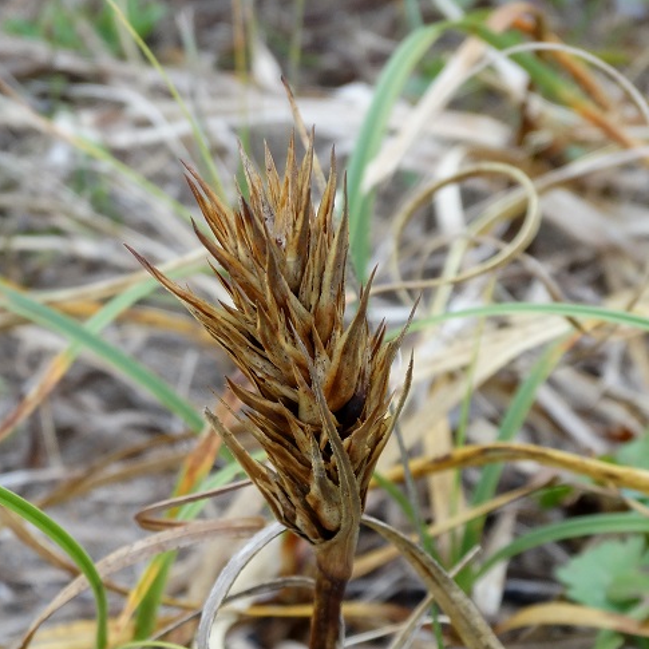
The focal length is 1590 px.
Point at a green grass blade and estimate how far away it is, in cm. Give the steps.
Location: (379, 131)
Edge pixels: (360, 279), (411, 32)
Apparent span = √((411 − 360)² + (279 − 32)²) = 252 px
Physical span ≈ 4.6 cm
Distance from the camera = focal length × physical span / apparent span = 1590 × 4.6 / 252 = 29.0 cm
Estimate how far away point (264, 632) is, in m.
0.286
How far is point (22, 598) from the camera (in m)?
0.304
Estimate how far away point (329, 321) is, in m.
0.176
